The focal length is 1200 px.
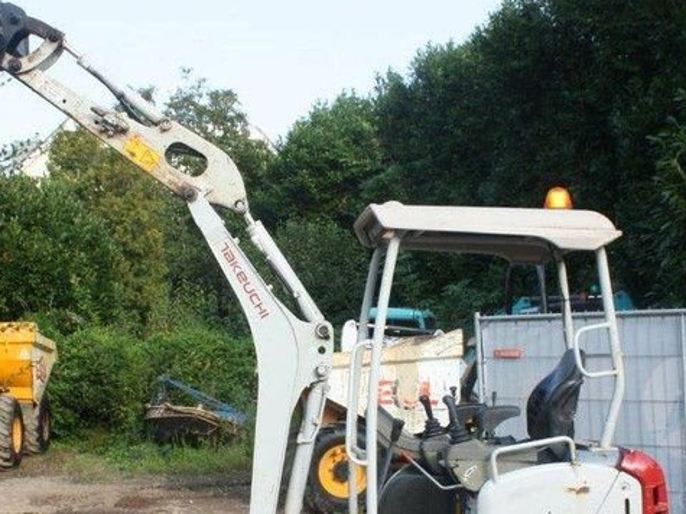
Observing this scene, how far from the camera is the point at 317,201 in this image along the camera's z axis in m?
34.2

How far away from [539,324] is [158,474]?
25.9 feet

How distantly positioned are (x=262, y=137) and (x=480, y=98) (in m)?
20.8

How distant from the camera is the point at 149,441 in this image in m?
18.2

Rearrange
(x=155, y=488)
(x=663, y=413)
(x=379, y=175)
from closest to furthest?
(x=663, y=413) < (x=155, y=488) < (x=379, y=175)

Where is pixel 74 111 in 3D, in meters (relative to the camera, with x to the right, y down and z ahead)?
(-1.40, -0.75, 6.24)

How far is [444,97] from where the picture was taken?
2415 centimetres

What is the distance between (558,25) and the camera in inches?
741

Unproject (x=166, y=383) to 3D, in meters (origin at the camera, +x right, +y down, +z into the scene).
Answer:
(-2.78, 1.99, 18.67)

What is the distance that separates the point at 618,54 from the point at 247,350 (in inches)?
317

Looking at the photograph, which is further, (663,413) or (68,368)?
(68,368)

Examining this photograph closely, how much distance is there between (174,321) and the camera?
25555 millimetres

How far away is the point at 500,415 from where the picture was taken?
6.24m

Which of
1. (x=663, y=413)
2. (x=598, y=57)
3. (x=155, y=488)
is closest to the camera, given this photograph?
(x=663, y=413)

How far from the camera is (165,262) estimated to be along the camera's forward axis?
97.1 ft

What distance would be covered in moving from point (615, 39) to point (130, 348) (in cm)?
912

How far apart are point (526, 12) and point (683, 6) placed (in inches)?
200

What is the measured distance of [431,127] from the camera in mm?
23893

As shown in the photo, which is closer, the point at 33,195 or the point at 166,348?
the point at 166,348

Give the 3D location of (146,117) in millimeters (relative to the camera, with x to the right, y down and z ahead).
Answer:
(-1040, -735, 6349)

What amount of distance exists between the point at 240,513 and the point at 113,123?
745cm

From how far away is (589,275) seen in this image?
622 inches
